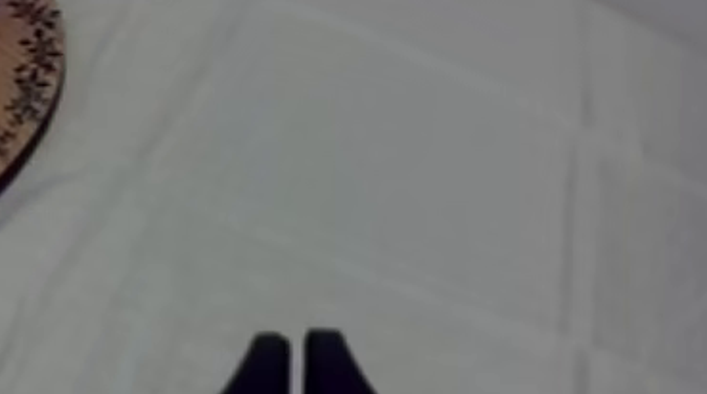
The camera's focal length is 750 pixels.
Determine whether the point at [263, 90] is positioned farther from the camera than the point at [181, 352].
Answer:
yep
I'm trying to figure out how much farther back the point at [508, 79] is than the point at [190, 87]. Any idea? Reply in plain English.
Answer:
3.5 inches behind.
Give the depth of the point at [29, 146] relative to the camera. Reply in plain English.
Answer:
Looks like 13.1 inches.
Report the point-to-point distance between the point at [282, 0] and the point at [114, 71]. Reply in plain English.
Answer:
About 5.4 inches.
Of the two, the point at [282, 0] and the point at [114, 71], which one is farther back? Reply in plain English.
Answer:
That would be the point at [282, 0].
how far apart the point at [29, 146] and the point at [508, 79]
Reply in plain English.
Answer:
It comes to 12.1 inches.
